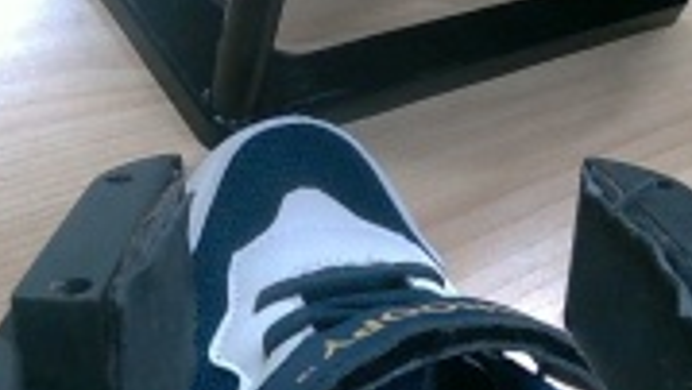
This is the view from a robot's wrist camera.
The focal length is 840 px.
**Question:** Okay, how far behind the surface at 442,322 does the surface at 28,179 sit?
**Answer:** 0.111 metres

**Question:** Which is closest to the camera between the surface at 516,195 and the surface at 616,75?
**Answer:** the surface at 516,195

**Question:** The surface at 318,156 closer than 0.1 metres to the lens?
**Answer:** no

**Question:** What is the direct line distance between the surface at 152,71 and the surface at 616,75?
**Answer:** 0.204 metres

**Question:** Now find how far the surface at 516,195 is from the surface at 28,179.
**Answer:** 0.168 metres

